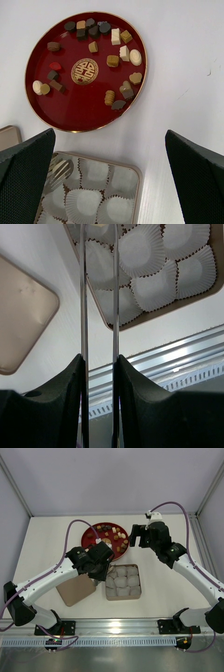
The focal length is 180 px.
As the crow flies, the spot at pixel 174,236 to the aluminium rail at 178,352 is 21.6 centimetres.
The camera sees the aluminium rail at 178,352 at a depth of 38.2 centimetres.
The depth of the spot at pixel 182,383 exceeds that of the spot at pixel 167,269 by 14.7 centimetres.
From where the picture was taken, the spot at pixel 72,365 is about 11.7 centimetres away.
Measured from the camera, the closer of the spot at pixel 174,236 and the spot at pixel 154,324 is the spot at pixel 174,236.
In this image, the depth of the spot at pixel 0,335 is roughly 30.3 centimetres.
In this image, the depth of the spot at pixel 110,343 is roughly 34.7 centimetres.
